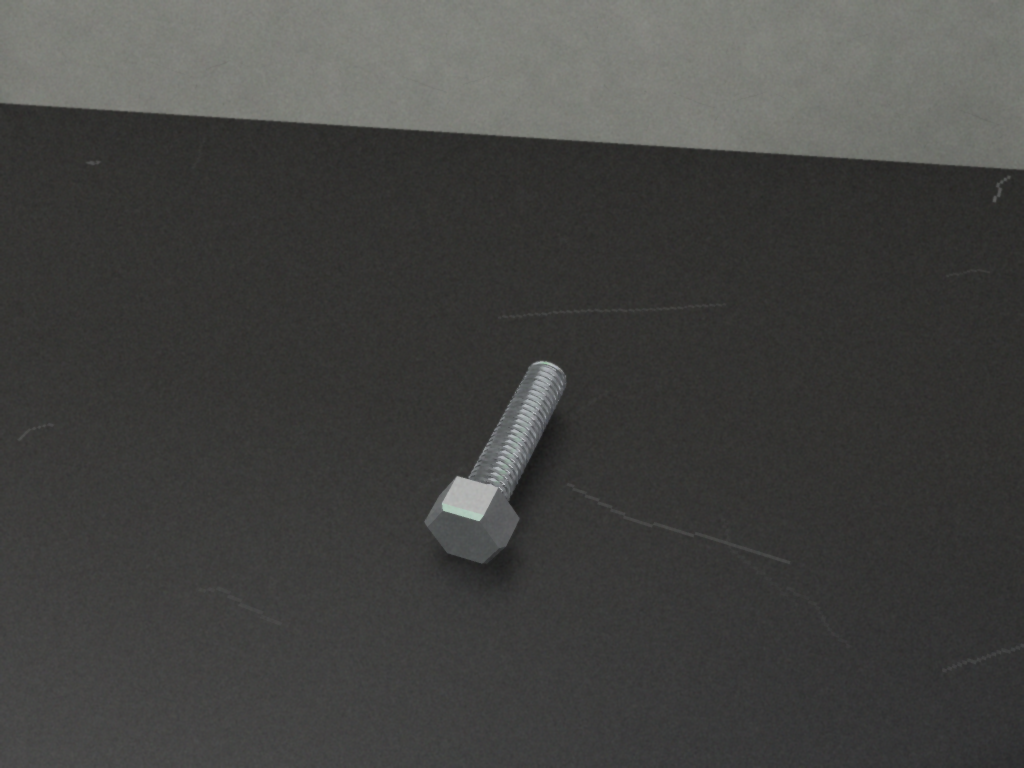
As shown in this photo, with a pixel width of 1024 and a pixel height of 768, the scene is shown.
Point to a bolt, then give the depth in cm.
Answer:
(483,498), 18.1 cm

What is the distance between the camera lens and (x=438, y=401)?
0.21 meters

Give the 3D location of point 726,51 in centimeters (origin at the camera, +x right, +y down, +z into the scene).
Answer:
(4.9, -7.6, 25.8)

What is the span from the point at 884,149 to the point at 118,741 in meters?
0.21

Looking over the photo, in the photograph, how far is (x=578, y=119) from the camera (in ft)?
0.91

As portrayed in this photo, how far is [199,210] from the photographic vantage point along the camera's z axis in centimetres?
26.2

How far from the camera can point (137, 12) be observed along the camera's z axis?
0.28 m

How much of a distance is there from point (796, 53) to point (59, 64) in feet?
0.60

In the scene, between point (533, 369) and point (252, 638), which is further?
point (533, 369)

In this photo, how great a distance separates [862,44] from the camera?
25.2 centimetres

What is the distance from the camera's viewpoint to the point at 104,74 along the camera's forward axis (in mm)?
289

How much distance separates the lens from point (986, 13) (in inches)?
9.57

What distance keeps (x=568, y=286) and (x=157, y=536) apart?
9.7 centimetres

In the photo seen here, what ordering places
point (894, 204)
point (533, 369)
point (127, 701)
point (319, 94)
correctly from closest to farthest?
1. point (127, 701)
2. point (533, 369)
3. point (894, 204)
4. point (319, 94)

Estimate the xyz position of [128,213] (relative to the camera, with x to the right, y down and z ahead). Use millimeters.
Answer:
(-88, -39, 262)

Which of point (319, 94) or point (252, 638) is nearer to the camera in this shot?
point (252, 638)

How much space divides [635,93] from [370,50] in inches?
2.53

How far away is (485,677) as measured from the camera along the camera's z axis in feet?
0.56
